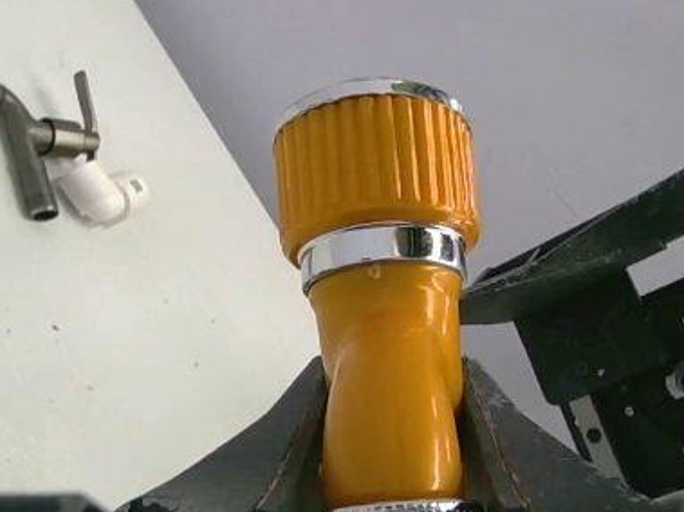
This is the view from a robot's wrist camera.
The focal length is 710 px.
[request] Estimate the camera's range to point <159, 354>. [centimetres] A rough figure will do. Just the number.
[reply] 57
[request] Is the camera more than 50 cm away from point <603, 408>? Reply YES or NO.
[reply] NO
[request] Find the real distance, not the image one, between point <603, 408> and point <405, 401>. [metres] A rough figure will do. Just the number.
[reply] 0.19
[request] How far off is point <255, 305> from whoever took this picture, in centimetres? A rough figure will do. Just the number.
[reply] 73
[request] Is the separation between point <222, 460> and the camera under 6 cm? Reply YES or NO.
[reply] NO
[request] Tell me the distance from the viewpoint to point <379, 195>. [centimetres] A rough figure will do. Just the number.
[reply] 12
